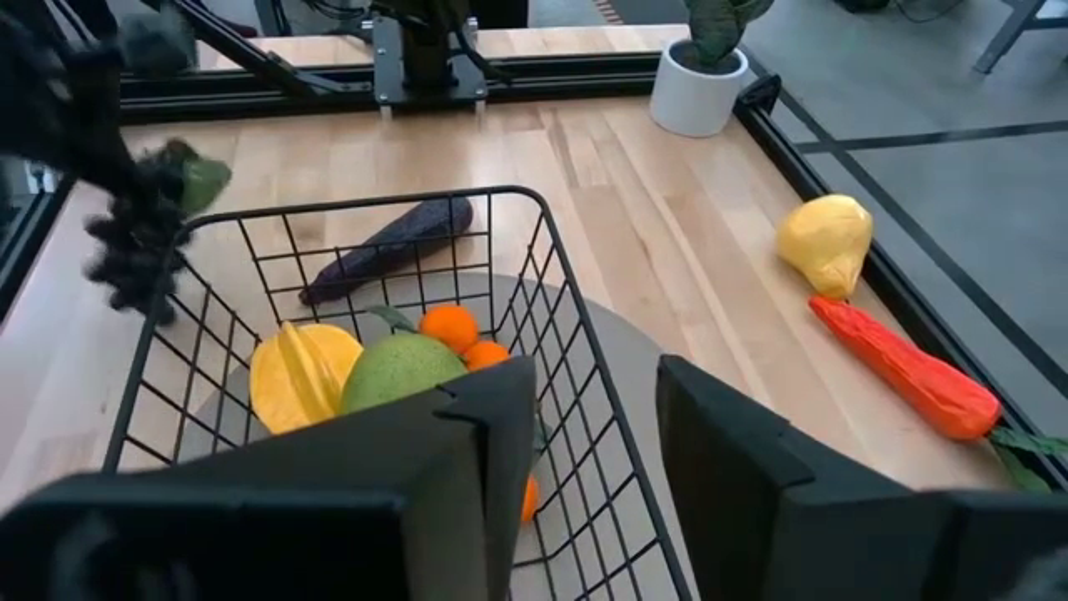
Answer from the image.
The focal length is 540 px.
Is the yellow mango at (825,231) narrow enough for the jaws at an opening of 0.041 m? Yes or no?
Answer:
No.
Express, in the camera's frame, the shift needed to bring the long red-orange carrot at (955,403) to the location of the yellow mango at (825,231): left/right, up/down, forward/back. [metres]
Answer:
0.055 m to the left, 0.136 m up, 0.076 m forward.
